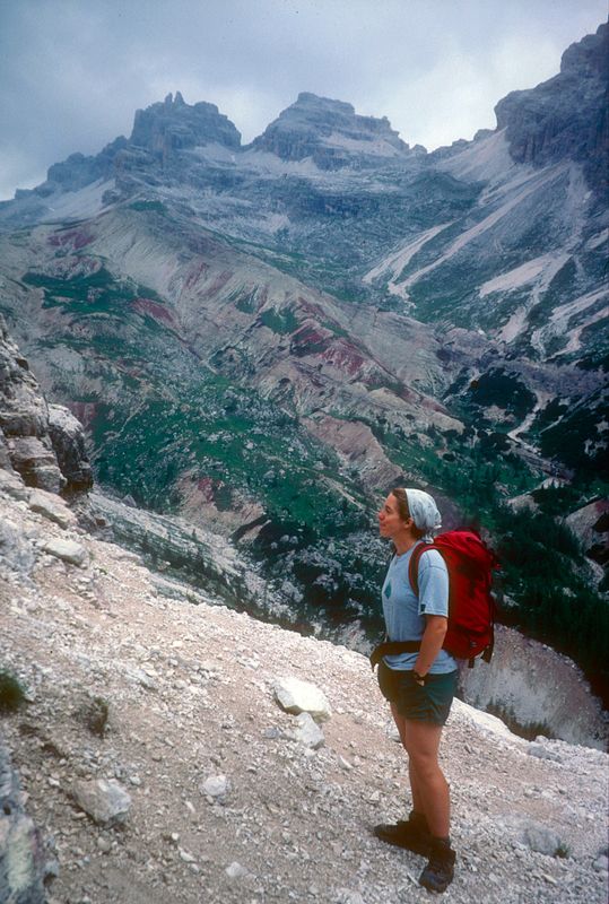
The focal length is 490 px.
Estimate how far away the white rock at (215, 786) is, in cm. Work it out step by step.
Edge pixels: (200, 786), (229, 786)
Actual span ≈ 23.5 cm
Apparent span = 229 − 200 = 29 px
Depth = focal length × actual span / apparent span = 490 × 23.5 / 29 = 397.1 cm
